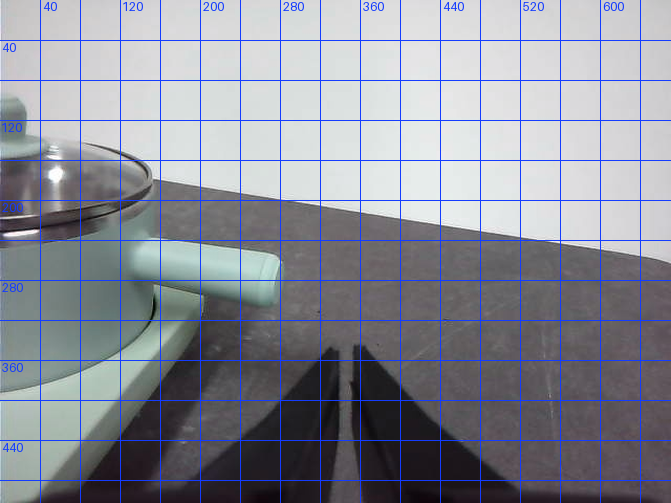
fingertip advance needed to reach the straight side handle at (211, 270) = 136 millimetres
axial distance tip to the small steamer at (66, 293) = 109 millimetres
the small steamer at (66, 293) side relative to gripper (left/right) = left
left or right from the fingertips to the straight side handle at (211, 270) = left
